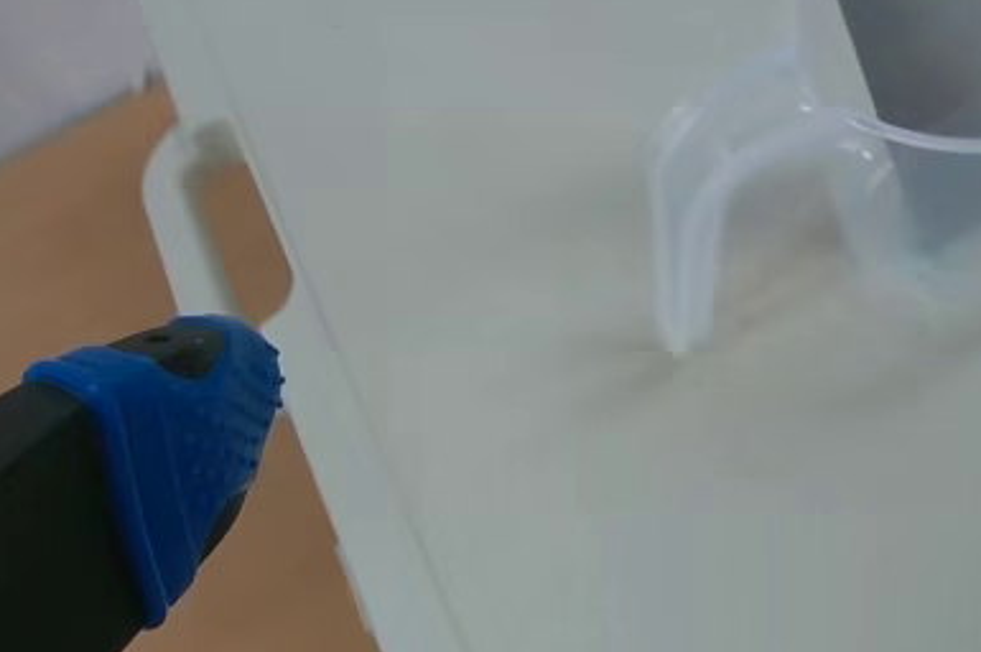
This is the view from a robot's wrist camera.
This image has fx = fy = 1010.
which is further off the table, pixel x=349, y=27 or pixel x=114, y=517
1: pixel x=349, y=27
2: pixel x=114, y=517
2

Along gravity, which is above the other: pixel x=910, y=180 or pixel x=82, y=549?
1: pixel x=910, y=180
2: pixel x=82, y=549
2

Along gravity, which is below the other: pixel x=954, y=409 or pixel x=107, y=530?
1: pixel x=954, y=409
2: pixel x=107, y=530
1

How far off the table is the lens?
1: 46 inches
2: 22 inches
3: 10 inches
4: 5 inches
3

